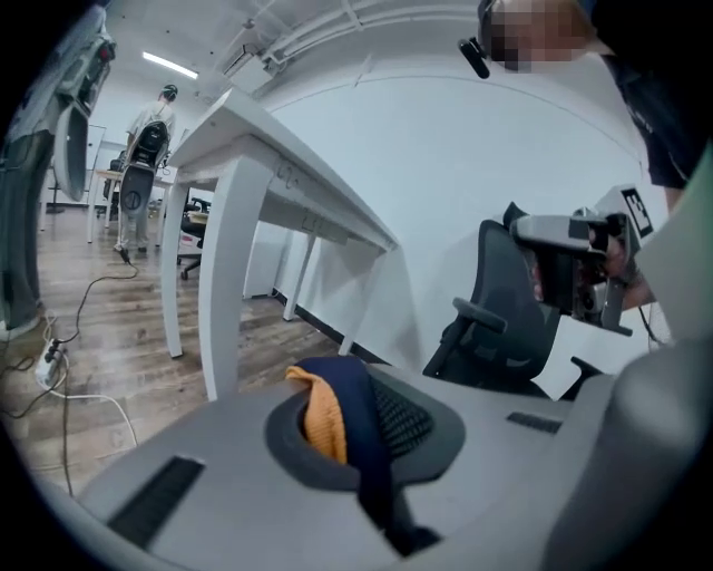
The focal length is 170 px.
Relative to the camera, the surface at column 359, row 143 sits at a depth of 1.00 meters.
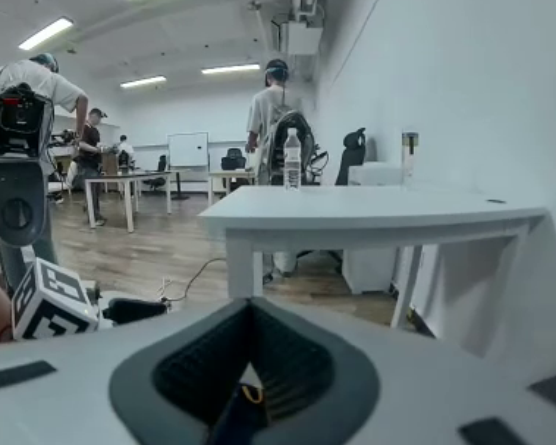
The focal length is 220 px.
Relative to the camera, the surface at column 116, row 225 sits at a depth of 2.69 meters.
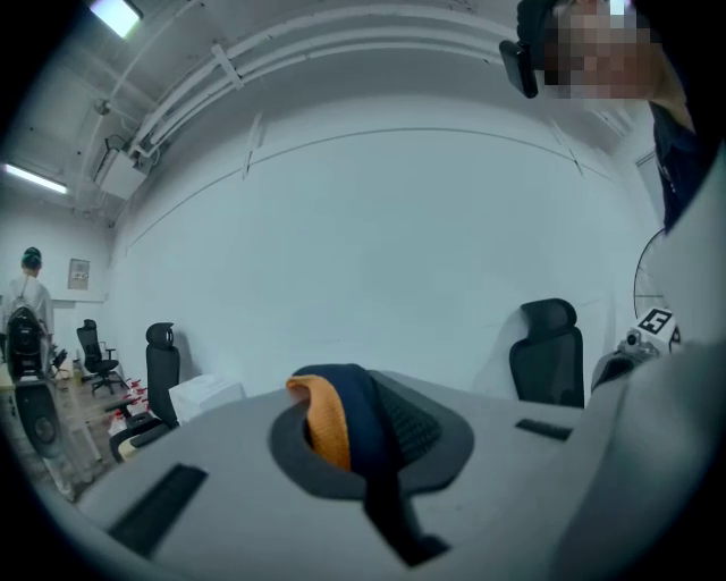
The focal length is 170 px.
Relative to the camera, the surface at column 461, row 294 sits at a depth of 0.66 meters.
